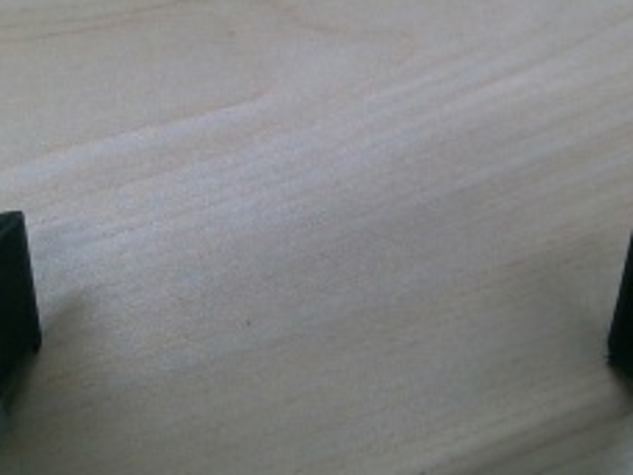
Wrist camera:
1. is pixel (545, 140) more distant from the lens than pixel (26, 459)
yes
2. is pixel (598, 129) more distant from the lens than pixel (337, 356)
yes
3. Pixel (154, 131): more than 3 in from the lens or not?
yes
